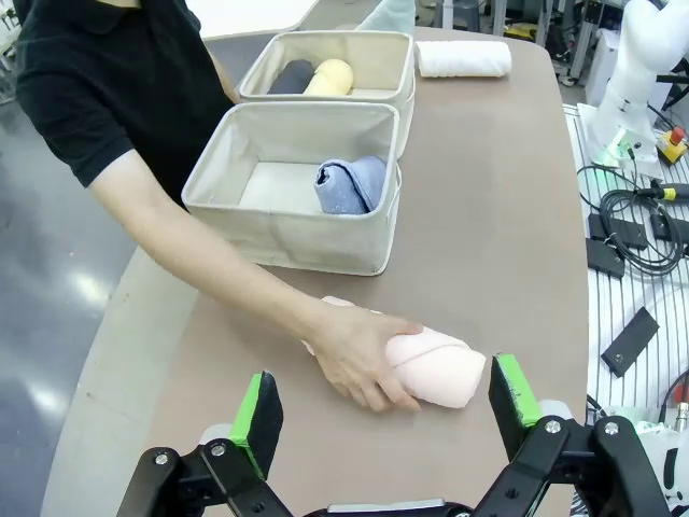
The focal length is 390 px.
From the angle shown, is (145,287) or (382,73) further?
(145,287)

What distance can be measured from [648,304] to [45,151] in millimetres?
3718

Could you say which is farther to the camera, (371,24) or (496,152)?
(371,24)

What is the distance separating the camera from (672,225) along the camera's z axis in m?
0.67

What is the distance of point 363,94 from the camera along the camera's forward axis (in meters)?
0.77

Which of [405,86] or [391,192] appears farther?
[405,86]

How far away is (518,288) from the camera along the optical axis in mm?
534

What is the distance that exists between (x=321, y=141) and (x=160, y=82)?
0.29m

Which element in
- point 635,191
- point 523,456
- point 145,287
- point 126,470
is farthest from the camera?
point 145,287

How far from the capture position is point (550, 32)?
6.269 feet

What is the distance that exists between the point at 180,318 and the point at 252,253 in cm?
113.3

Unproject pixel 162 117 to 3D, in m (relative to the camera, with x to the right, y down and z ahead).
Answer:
(-0.310, -0.249, 0.587)

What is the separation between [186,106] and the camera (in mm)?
629

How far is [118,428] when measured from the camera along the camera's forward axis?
1324 millimetres

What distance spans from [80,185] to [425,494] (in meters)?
2.65

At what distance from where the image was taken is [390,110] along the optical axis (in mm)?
552

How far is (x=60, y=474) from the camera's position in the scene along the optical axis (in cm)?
122.8

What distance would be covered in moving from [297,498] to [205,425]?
6.38 inches

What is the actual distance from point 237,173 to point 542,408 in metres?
0.63

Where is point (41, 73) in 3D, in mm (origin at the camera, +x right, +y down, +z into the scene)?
(-397, -249, 356)

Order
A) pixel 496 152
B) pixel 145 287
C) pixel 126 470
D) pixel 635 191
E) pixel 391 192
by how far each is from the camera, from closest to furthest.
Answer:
pixel 391 192 → pixel 496 152 → pixel 635 191 → pixel 126 470 → pixel 145 287

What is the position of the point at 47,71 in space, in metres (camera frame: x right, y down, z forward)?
(-0.387, -0.251, 0.359)

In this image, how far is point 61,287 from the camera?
5.712 ft
